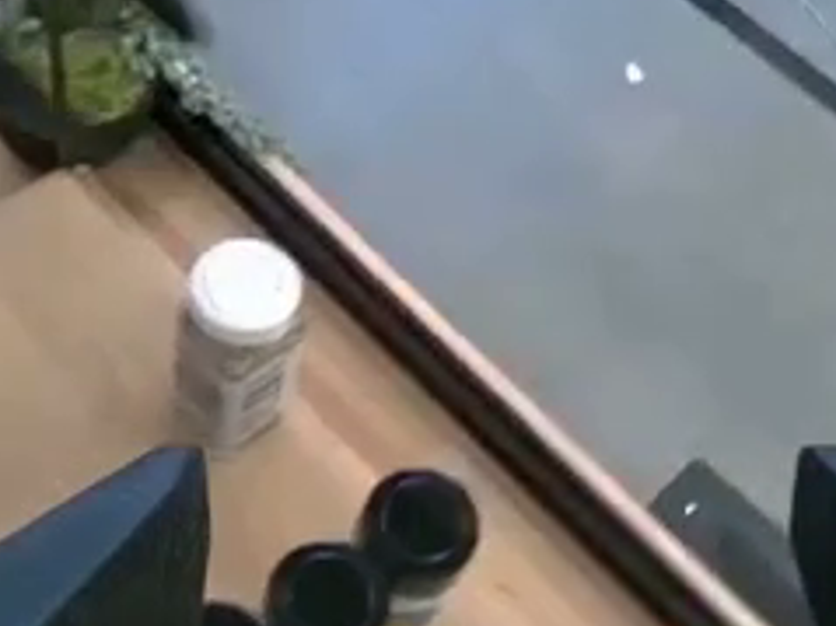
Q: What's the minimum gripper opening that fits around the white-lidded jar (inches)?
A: 1.9 inches
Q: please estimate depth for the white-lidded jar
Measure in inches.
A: 17.8 inches
